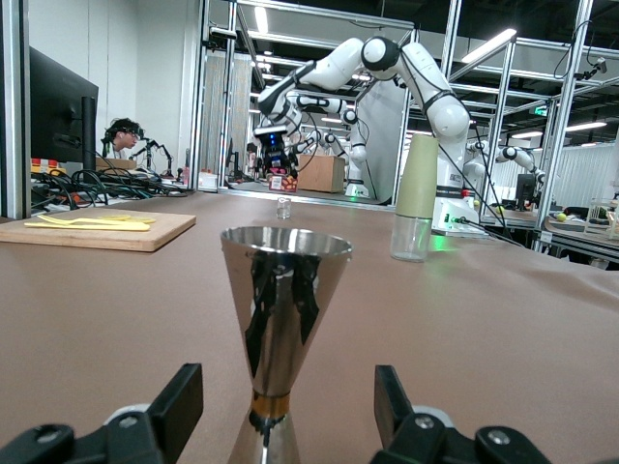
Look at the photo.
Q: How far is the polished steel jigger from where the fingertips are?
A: 2.8 in
